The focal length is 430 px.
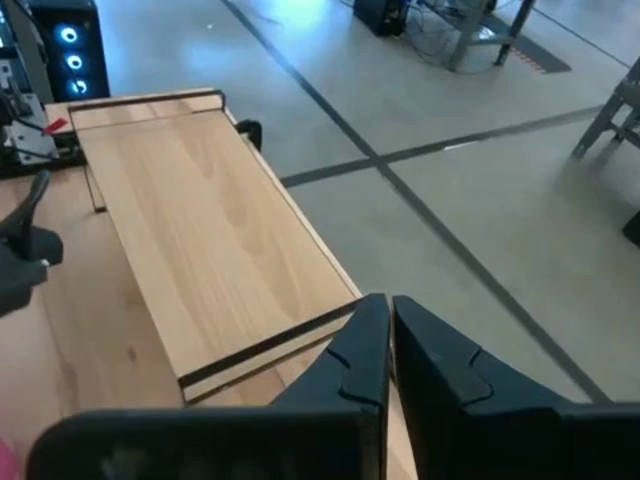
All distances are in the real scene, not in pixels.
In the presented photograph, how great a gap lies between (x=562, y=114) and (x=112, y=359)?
3.476 metres

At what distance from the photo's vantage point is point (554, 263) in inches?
79.69

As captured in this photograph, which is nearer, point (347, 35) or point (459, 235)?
point (459, 235)

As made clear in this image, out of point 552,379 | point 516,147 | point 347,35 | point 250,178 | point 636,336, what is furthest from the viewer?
point 347,35

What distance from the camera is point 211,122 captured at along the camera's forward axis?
658mm

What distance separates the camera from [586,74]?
3.762 meters

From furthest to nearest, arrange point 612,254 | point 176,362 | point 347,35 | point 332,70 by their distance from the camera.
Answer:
point 347,35
point 332,70
point 612,254
point 176,362

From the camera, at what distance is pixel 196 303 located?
1.482 ft

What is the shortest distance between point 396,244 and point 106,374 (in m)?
1.521

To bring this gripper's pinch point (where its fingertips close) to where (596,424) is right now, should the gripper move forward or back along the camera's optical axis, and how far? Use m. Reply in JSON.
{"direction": "back", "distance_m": 0.072}

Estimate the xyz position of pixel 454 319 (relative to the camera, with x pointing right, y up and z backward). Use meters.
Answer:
(0.536, -0.316, -1.700)

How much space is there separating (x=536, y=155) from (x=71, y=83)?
2598 mm

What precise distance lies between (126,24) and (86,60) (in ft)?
3.449

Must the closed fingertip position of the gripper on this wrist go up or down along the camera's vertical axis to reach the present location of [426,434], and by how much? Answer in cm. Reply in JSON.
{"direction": "down", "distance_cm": 1.7}

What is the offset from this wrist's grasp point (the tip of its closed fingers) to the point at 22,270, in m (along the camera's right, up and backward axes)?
(-0.237, -0.004, -0.228)

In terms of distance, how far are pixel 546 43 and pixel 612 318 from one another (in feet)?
10.920

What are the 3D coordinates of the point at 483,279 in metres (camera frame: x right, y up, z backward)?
(0.723, -0.174, -1.872)

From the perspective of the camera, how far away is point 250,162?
612mm

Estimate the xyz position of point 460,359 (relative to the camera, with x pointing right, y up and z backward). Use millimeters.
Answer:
(24, -20, -72)

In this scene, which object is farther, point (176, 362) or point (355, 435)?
point (176, 362)

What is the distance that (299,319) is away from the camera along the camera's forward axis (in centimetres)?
45.8

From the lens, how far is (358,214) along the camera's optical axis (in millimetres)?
2022

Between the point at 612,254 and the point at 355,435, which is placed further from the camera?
the point at 612,254

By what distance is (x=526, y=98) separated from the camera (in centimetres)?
320.3

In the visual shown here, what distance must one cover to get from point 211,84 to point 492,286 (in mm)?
1949

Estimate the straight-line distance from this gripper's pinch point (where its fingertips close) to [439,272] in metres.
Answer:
1.824

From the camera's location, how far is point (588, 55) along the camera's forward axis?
4128 millimetres
